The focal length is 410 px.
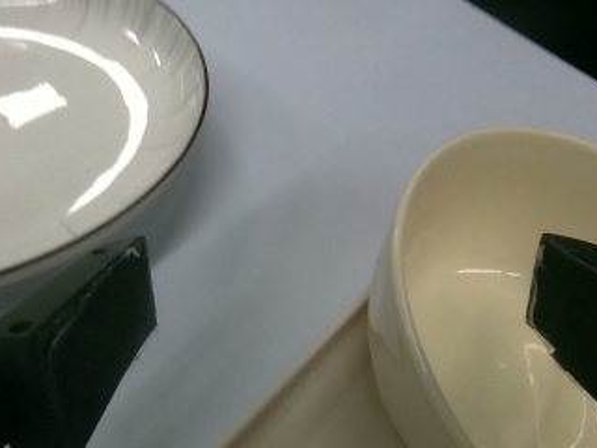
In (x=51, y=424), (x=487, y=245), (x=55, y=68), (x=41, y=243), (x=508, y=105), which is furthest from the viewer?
(x=508, y=105)

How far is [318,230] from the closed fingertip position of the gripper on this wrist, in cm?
6.1

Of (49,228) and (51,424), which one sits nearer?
(51,424)

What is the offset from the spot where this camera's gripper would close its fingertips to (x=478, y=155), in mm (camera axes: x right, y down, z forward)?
(48, -30, 17)

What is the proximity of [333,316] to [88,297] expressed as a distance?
0.332 feet

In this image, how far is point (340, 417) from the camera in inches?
5.14

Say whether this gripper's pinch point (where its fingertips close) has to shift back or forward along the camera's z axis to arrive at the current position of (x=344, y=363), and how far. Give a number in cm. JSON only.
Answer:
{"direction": "forward", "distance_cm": 2.7}

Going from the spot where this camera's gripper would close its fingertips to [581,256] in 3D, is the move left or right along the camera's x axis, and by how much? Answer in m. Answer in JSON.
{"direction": "right", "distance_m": 0.044}

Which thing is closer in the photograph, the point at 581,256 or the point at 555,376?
the point at 581,256

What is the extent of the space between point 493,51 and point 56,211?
297mm

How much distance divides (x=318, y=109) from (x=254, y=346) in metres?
0.132

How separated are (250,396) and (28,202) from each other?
4.20 inches

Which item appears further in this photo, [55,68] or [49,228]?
[55,68]

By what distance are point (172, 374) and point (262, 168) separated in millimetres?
95

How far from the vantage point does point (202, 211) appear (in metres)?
0.167

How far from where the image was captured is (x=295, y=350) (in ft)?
0.470

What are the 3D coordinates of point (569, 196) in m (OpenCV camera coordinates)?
(0.096, -0.010, 0.141)

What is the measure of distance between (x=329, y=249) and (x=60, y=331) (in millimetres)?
120

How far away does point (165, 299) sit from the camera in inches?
5.68

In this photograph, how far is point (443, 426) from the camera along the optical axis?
0.078m

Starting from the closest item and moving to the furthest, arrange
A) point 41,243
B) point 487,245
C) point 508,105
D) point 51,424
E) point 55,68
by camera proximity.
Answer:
1. point 51,424
2. point 41,243
3. point 487,245
4. point 55,68
5. point 508,105

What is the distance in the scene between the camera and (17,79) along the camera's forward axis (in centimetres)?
17.9

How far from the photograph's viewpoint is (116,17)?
194 millimetres

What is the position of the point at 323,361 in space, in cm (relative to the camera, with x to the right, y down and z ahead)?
(0.9, 4.6, 13.7)

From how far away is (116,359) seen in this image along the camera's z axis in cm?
7.6

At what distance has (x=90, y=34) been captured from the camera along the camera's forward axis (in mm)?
194

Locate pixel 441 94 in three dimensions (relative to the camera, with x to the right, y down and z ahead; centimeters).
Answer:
(8.8, -8.0, 24.9)
